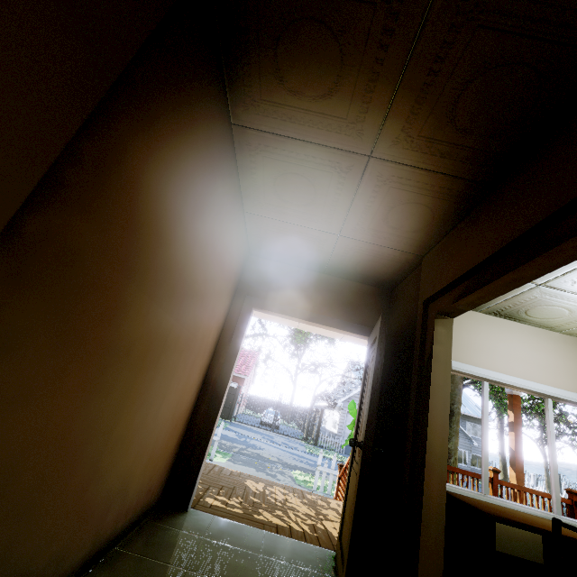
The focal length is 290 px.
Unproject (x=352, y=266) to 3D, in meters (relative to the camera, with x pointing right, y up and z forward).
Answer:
(0.75, 0.26, 3.41)

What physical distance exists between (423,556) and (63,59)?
2.84 meters

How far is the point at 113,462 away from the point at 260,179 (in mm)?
2217

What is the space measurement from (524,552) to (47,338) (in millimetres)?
4256

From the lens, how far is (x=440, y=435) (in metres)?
2.04

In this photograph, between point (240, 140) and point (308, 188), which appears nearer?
point (240, 140)

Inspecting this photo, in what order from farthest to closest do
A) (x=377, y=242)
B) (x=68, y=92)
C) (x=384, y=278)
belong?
(x=384, y=278)
(x=377, y=242)
(x=68, y=92)

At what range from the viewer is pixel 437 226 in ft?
8.00

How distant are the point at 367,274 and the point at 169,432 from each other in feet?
8.61

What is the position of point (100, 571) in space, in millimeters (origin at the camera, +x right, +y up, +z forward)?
(-1088, -1636, 1670)

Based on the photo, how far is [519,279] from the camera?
166 centimetres

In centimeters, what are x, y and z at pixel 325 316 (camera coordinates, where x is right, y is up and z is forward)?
(44, -35, 351)

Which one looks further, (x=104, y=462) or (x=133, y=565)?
(x=133, y=565)

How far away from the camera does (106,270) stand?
3.80 feet

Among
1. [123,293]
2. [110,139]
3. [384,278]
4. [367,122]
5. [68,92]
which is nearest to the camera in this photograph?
[68,92]

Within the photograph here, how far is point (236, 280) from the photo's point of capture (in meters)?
3.44

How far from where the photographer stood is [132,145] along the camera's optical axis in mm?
1124

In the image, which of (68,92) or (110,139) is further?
(110,139)

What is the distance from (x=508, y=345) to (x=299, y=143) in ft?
11.3

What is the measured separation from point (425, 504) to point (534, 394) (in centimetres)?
248

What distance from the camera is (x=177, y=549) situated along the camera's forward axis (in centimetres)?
209

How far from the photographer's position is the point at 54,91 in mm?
726

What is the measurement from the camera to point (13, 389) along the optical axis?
2.90ft
